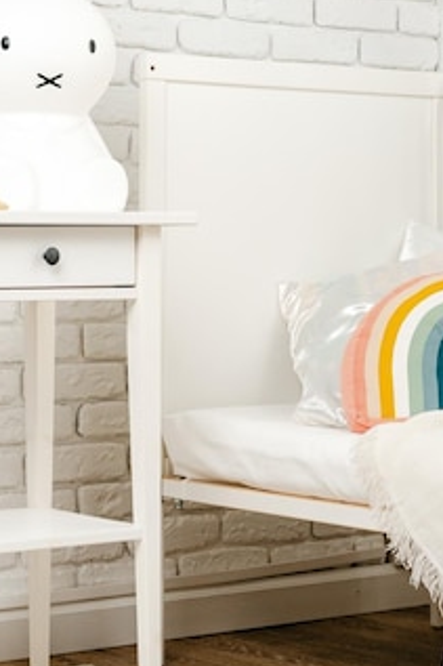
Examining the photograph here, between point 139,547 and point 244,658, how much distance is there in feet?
1.43

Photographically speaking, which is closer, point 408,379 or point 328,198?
point 408,379

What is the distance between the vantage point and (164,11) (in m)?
2.88

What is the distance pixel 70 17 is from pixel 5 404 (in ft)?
2.09

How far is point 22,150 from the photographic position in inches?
93.2

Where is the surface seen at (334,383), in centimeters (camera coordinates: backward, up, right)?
(-245, -7, 15)

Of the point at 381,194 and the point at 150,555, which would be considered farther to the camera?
the point at 381,194

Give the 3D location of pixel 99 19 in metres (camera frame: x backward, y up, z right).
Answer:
(-2.44, 0.43, -0.17)

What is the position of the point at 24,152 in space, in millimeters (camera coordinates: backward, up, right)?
(-2367, 239, -262)

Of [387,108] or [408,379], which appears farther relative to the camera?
[387,108]

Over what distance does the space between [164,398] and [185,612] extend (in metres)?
0.42

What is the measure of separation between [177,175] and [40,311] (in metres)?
0.31

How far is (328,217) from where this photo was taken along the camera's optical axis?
286cm

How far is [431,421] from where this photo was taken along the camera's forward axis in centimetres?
220

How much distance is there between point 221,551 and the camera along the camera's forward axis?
2990 mm

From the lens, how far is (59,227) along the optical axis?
2.29m

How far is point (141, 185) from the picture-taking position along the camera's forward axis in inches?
105

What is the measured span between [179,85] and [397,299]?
507 millimetres

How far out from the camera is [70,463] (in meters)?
2.80

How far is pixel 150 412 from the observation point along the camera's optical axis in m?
2.39

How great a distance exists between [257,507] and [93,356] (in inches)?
19.1
